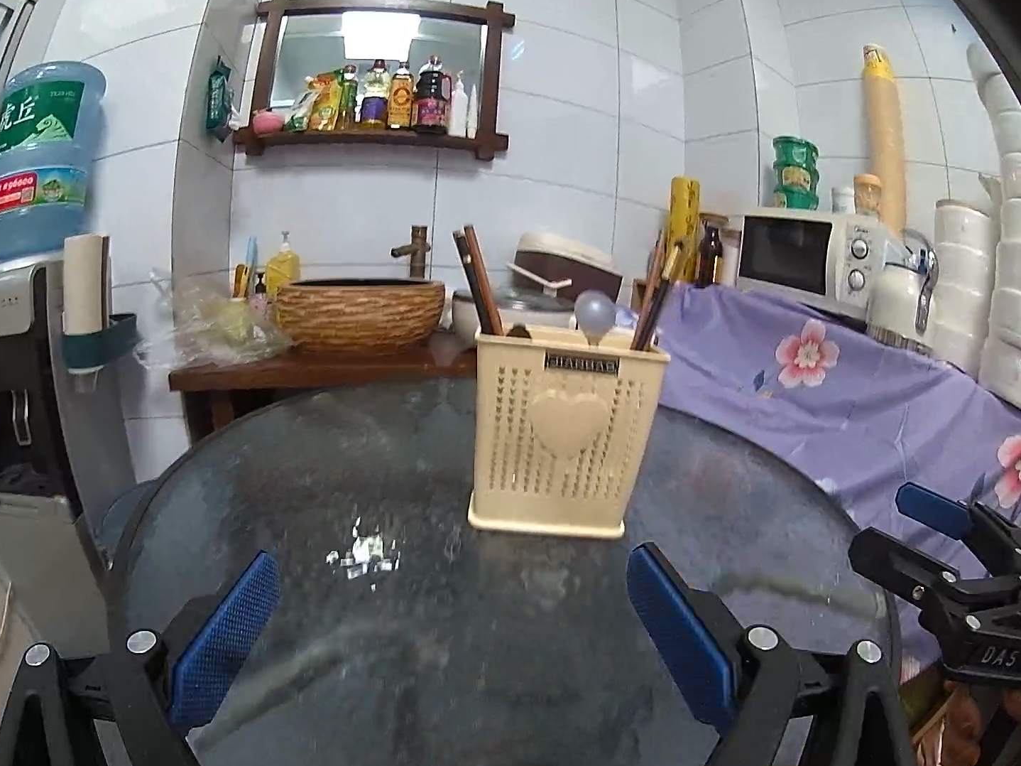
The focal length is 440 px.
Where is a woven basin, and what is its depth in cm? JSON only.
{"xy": [326, 316], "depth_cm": 80.6}
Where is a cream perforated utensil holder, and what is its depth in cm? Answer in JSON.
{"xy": [563, 409], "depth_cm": 30.5}
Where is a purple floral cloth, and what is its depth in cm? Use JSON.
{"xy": [765, 354], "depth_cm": 80.6}
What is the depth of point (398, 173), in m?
1.091
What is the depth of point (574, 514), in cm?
34.1
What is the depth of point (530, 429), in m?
0.315
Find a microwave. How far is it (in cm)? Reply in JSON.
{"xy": [796, 255], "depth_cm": 77.7}
